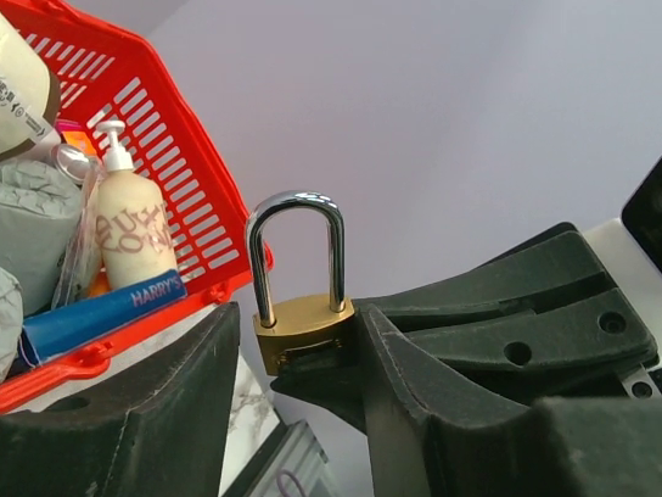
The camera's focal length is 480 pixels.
(1) Estimate the distance between the camera and point 38,338. Answer in centimeters. Return JSON.
Solution: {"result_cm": 32.1}
(2) Which one is less deep in the scene, point 166,118 or point 341,350? Return JSON.
Solution: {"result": "point 341,350"}
(3) Give the depth of point 560,381 relative to the camera. Answer in centimeters. Return JSON.
Solution: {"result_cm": 16.4}
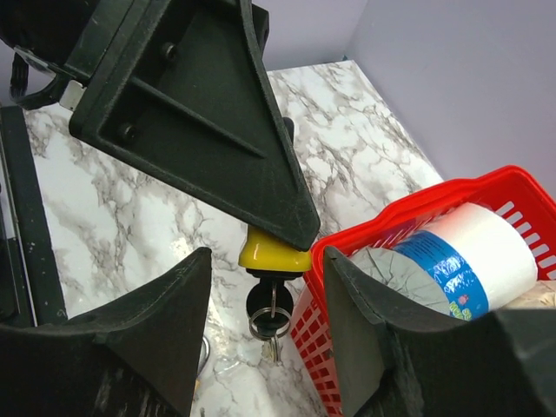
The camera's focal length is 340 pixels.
(4) Estimate the distance between the camera and point 40,26. Answer in centimeters. Return JSON.
Solution: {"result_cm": 12.6}
(5) Which one is less deep in the scene, point 301,31 or point 273,257? Return JSON.
Solution: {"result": "point 273,257"}
(6) Give the depth of point 339,133 relative to the camera. Answer in centimeters. Return JSON.
Solution: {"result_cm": 71.1}
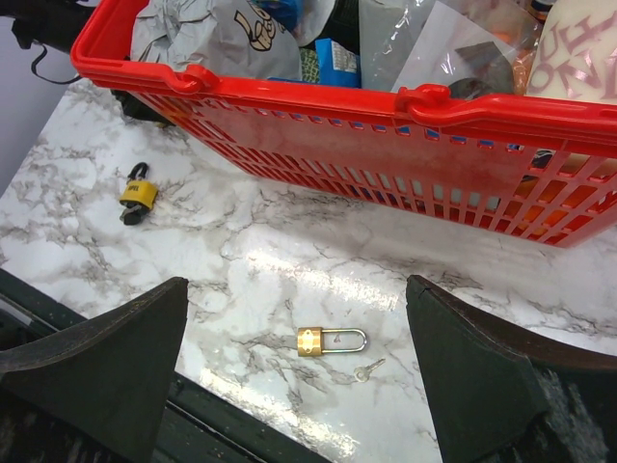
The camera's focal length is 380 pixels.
(7) Estimate the distance between the camera and point 52,110. Answer in centimeters. Return JSON.
Solution: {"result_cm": 75.2}
(8) Which one is less deep in the scene, point 521,48 or point 292,43? Return JSON.
Solution: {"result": "point 521,48"}
(9) Give the depth of point 364,30 relative to the camera. Answer in centimeters. Return JSON.
Solution: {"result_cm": 31.8}
